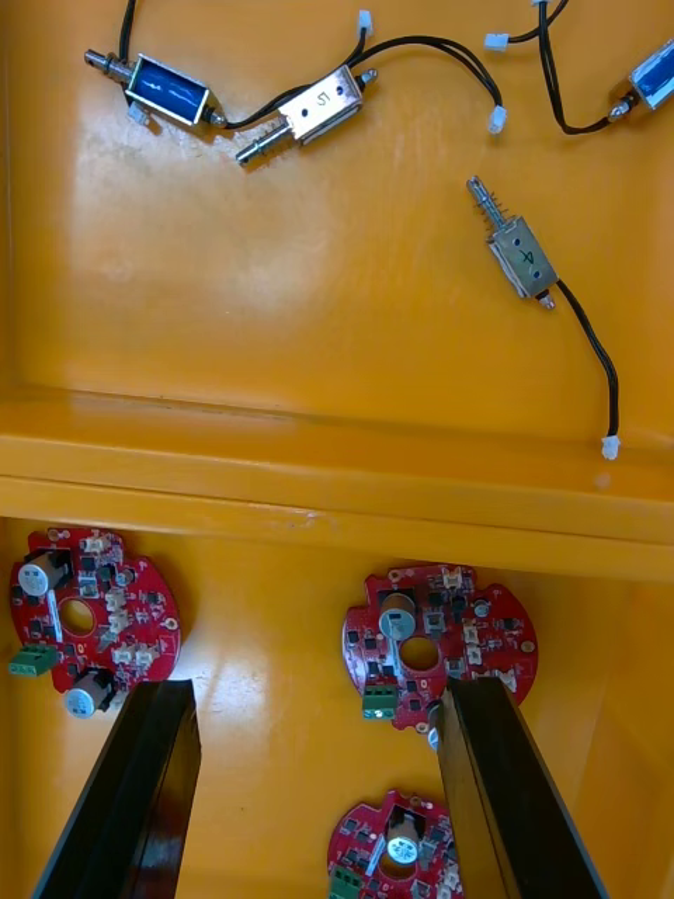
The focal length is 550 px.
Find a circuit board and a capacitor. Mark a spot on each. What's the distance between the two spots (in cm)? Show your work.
Circuit board: pixel (462, 628), depth ≈ 25.5 cm
Capacitor: pixel (399, 615), depth ≈ 24.5 cm
Gap in the image plane ≈ 3.2 cm
Depth gap = 25.5 - 24.5 = 1.0 cm
Straight-line distance = √(gap in the image plane² + depth gap²) = √(3.2² + 1.0²) = 3.4 cm
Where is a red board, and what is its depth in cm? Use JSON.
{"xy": [358, 840], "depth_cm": 29.5}
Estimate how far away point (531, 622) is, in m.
0.264
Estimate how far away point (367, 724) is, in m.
0.282
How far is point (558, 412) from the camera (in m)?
0.244
